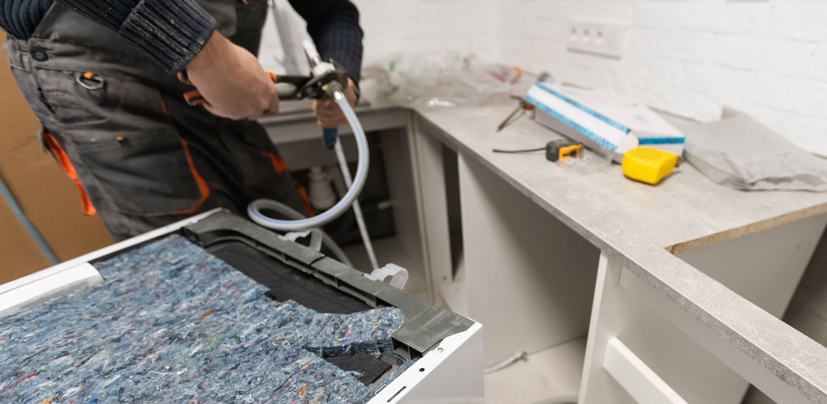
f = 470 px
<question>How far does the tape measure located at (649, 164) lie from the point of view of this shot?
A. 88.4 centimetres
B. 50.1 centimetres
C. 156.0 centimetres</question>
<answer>A</answer>
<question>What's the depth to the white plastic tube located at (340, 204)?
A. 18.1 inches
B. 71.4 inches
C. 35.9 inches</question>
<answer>C</answer>
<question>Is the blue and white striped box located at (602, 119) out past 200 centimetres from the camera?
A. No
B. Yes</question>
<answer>A</answer>
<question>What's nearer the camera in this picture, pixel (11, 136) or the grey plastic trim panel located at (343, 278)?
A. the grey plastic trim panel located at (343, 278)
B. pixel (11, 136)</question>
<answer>A</answer>
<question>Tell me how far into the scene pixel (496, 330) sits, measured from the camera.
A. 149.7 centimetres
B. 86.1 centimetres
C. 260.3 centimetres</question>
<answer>A</answer>
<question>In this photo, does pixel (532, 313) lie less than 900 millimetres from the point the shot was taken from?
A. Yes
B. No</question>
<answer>B</answer>
